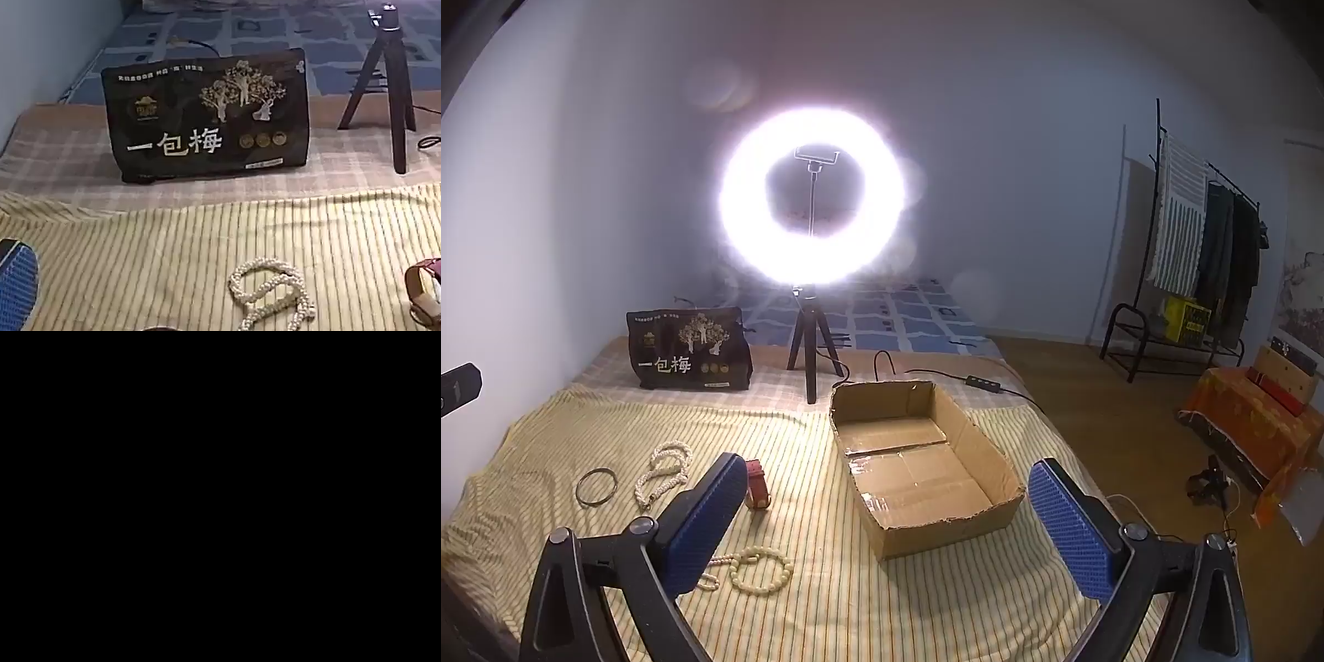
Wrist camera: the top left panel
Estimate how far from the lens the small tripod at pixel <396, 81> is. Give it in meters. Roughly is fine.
0.59
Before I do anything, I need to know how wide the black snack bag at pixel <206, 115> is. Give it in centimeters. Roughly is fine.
14
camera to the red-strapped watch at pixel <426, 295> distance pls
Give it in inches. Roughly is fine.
16
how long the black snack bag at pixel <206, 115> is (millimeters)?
238
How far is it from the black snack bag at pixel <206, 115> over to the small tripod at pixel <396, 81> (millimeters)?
240
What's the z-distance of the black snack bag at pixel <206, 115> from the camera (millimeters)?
579
